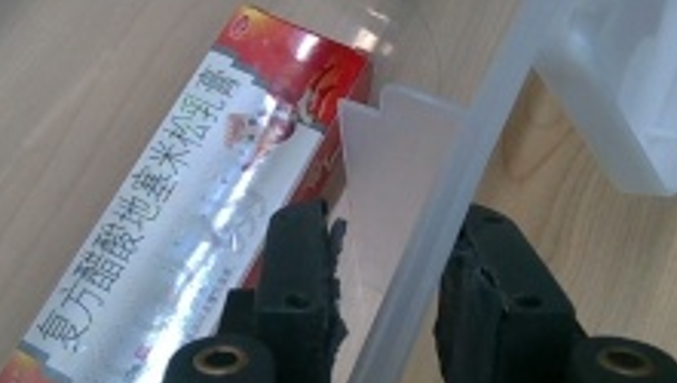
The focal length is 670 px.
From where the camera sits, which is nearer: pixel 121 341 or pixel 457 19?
pixel 121 341

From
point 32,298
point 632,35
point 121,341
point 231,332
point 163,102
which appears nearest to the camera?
point 231,332

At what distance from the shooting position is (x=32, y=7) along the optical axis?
222 millimetres

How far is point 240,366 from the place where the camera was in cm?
7.2

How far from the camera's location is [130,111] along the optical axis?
0.675 ft

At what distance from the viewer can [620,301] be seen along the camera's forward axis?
17.9 centimetres

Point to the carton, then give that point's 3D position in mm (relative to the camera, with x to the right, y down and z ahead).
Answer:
(176,252), at (-39, 15, 158)

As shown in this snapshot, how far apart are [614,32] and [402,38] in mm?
126

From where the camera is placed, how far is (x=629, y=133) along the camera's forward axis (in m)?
0.10

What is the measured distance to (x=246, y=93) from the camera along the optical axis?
174 millimetres

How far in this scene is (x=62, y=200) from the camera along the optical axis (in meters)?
0.19

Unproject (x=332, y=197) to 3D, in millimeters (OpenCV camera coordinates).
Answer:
(-2, 2, 183)

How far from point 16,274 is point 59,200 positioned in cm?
2.4

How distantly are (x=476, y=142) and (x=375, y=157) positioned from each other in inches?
3.87

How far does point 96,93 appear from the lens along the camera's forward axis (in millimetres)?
209

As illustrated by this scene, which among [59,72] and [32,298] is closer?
[32,298]

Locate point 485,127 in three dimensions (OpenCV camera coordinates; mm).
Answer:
(19, -8, 88)

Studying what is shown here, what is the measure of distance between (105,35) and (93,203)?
6.0 centimetres
